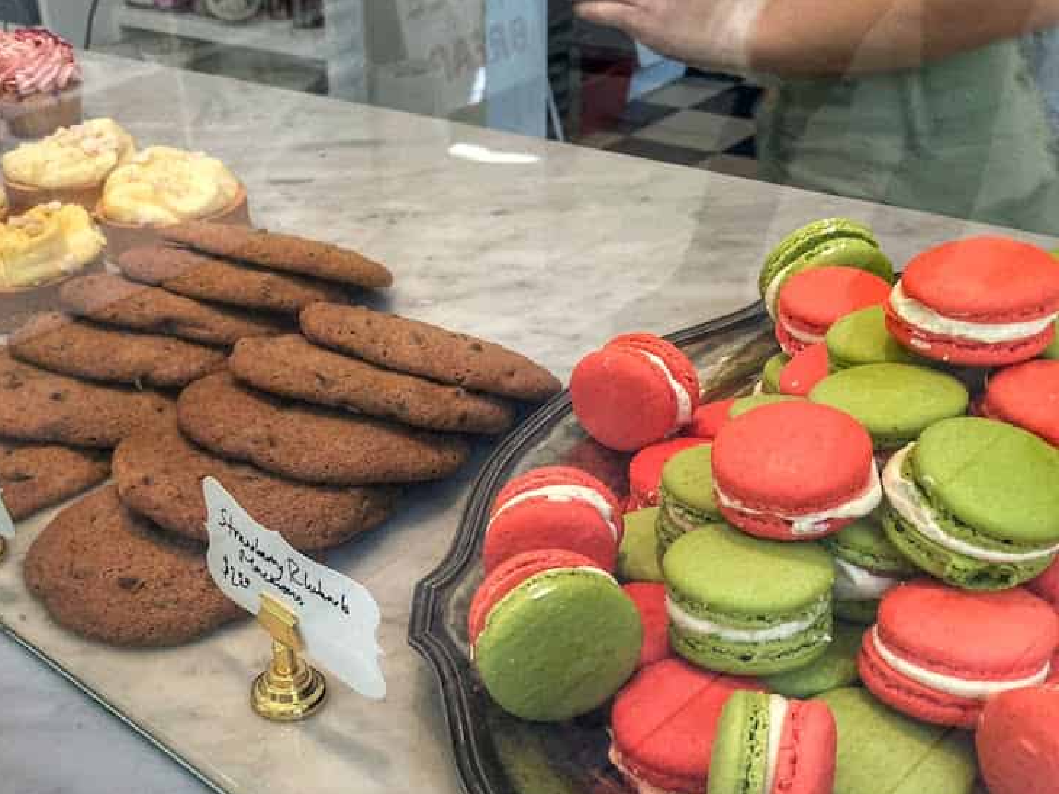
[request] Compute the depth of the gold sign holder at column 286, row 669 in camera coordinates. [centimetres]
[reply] about 58.4 cm
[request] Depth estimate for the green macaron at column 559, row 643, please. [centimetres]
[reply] about 49.8 cm
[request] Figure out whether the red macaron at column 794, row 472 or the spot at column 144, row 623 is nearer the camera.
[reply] the red macaron at column 794, row 472
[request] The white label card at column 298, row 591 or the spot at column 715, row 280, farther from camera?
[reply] the spot at column 715, row 280
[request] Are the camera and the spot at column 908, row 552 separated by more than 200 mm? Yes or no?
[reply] yes
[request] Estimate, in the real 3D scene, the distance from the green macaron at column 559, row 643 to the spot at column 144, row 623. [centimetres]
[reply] about 16.6 cm
